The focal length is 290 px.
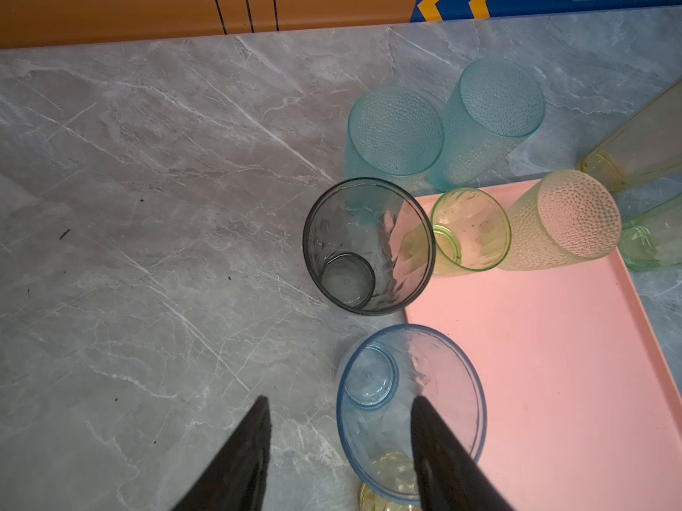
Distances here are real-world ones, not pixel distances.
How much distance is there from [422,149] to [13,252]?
401 mm

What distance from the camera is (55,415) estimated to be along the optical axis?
0.845ft

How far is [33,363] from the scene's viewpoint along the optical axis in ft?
0.87

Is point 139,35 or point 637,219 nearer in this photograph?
point 637,219

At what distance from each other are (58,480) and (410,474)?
0.30 metres

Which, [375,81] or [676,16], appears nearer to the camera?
[375,81]

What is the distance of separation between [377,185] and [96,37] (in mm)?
446

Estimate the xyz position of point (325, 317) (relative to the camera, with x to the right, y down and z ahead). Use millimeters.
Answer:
(-16, 60, 299)

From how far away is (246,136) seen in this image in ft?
1.12

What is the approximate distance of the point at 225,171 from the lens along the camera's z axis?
328mm

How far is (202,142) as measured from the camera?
334mm

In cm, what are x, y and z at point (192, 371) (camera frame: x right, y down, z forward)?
(-14.0, 10.3, 27.6)

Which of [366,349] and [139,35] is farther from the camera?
[139,35]

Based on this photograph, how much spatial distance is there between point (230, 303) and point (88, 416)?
0.15m

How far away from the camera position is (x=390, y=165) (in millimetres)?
220

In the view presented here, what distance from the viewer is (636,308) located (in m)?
0.32

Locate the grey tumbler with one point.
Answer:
(369, 245)

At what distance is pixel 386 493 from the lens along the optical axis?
0.478ft

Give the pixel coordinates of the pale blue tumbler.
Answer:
(408, 397)
